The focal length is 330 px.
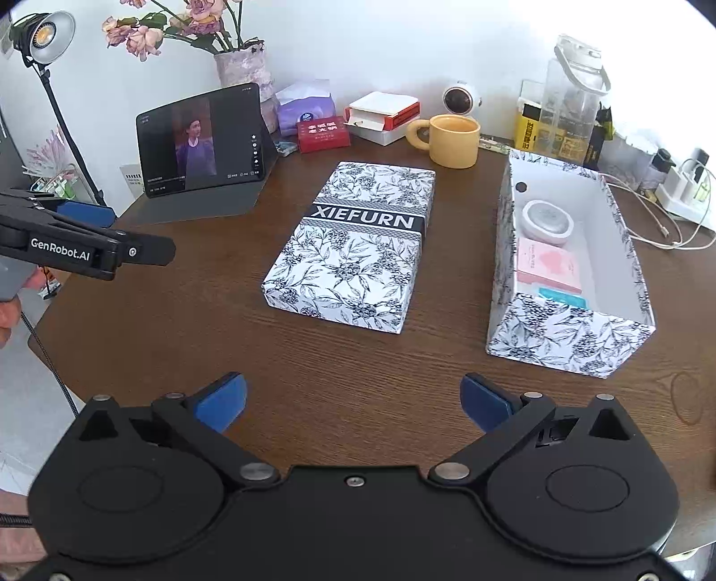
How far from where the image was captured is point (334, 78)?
2.069 ft

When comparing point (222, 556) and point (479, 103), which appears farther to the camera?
point (479, 103)

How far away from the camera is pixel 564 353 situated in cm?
27.5

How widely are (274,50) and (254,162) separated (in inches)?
13.63

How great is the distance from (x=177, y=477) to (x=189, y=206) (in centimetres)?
61.1

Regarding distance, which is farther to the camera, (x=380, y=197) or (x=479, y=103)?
(x=479, y=103)

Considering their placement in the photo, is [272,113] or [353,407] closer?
[353,407]

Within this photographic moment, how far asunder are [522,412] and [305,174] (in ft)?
1.85

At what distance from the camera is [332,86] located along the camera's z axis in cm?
64.6

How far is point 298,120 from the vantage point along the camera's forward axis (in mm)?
630

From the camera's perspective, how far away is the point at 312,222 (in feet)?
1.36

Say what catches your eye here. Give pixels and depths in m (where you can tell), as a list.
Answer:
- pink card pack (549, 265): 0.369 m
- white round case (549, 220): 0.396 m
- box (567, 330): 0.253 m
- teal packet (562, 296)
- lid (359, 241): 0.385 m

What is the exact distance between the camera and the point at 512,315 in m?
0.27

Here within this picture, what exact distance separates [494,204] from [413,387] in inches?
12.42

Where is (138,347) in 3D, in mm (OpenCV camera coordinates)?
(-292, 65, 366)

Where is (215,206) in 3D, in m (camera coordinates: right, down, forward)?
(-0.256, -0.161, 0.535)

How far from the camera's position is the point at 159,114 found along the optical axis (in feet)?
1.60

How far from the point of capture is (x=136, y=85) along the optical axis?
702mm
